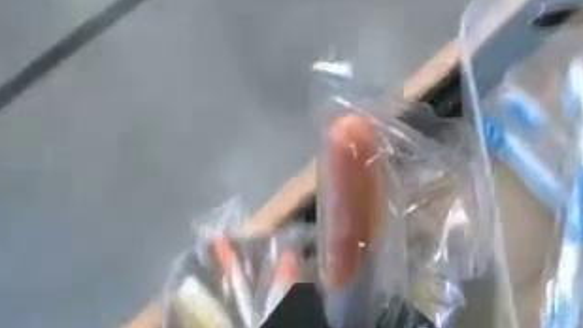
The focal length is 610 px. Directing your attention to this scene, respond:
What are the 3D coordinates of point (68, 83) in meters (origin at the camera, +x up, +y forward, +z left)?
(0.214, 1.673, 0.603)

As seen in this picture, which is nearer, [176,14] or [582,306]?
[582,306]

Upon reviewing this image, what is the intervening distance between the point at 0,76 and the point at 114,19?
0.35m

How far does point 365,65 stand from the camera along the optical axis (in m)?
1.52

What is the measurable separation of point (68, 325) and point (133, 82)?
66.4cm

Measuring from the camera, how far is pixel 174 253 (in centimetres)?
132.7

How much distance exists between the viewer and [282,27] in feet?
5.38

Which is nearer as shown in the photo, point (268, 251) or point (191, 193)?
point (268, 251)

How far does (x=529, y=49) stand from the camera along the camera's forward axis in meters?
0.34

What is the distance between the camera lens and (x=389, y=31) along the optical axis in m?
1.57

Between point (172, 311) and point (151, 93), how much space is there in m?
1.41

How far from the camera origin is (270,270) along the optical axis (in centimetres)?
24.5

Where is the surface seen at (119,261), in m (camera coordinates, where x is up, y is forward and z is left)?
(-0.217, 1.342, 0.382)

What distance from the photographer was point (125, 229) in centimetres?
138.4

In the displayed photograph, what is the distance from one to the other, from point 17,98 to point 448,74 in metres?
1.56

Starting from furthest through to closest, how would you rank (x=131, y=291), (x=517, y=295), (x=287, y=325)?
(x=131, y=291)
(x=517, y=295)
(x=287, y=325)

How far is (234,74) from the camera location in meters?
1.58
